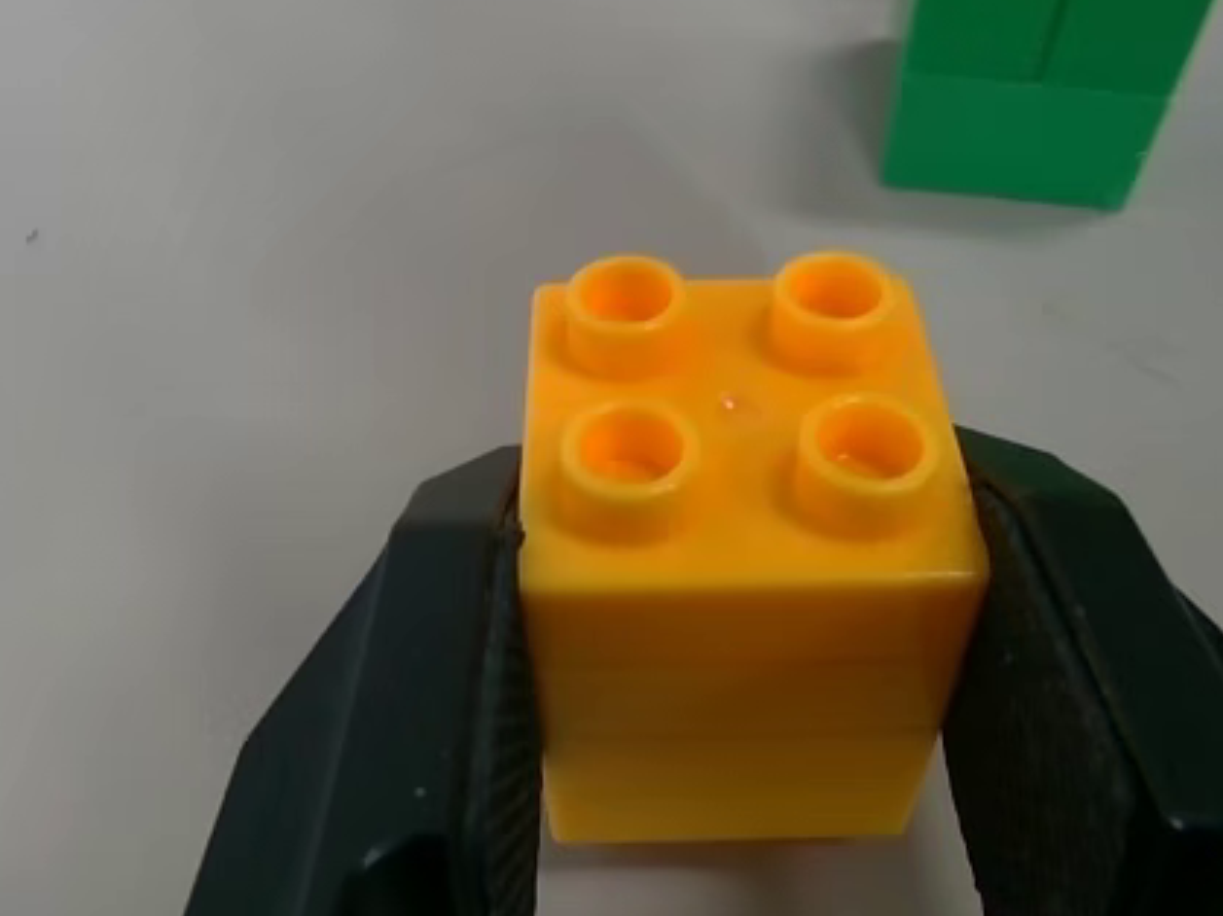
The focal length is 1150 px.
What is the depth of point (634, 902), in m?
0.089
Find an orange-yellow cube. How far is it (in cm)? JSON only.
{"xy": [745, 593], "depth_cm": 7.3}
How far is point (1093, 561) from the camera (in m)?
0.069
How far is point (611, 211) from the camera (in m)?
0.143
